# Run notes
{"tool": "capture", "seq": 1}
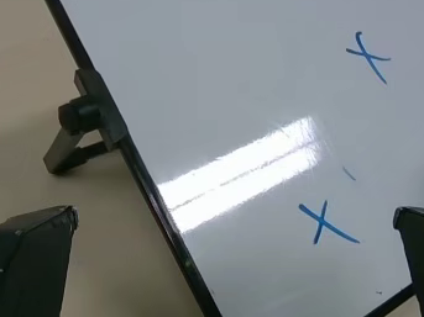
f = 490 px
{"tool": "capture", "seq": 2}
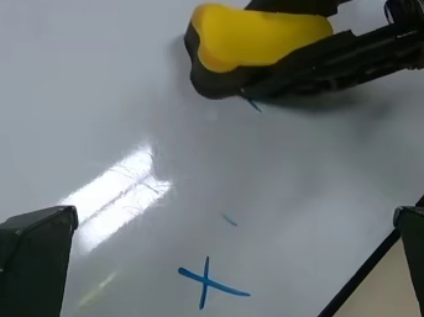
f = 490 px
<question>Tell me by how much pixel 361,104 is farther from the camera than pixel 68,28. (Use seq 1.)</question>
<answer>Approximately 1.4 in.</answer>
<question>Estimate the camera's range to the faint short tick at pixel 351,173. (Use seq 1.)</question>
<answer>Approximately 8.5 in.</answer>
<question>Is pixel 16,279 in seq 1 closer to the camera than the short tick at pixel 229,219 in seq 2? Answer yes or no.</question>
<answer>Yes.</answer>
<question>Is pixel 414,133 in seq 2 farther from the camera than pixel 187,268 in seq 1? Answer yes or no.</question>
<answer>Yes.</answer>
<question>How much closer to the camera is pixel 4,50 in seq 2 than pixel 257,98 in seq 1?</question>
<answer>1.2 in.</answer>
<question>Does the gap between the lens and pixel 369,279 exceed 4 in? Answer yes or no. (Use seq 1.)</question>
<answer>Yes.</answer>
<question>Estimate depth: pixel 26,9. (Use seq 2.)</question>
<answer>Approximately 7.7 in.</answer>
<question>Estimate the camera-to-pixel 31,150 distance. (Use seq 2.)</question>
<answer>Approximately 6.9 in.</answer>
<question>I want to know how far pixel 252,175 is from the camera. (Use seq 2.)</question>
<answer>Approximately 8.3 in.</answer>
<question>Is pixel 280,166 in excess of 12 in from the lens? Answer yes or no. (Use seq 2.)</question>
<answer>No.</answer>
